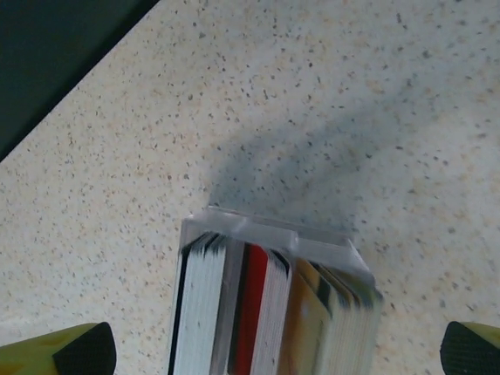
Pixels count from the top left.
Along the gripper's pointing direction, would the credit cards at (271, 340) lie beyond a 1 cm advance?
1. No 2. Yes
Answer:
2. Yes
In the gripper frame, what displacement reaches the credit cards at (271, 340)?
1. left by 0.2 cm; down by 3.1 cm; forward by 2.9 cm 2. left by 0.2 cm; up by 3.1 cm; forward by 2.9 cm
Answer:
1. left by 0.2 cm; down by 3.1 cm; forward by 2.9 cm
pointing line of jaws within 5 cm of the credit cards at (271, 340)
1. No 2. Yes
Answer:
2. Yes
